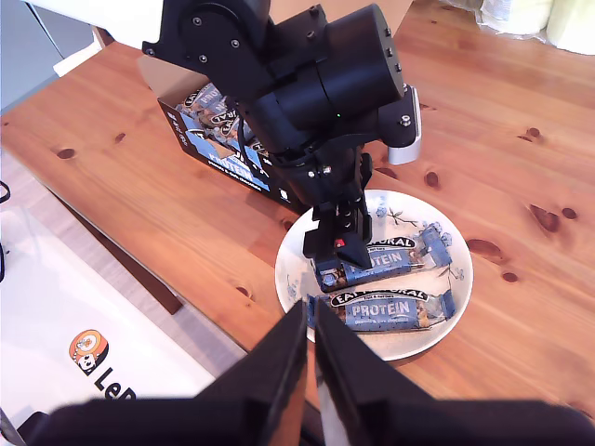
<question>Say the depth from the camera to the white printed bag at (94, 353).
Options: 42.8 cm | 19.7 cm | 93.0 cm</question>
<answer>42.8 cm</answer>
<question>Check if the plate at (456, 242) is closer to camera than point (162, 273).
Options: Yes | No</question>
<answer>Yes</answer>
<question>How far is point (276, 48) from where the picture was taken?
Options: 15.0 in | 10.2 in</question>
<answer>10.2 in</answer>
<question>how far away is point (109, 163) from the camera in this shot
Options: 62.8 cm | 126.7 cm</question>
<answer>62.8 cm</answer>
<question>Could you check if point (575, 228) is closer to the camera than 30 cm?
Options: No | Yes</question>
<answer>No</answer>
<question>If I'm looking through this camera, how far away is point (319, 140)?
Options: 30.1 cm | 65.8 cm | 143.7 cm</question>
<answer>30.1 cm</answer>
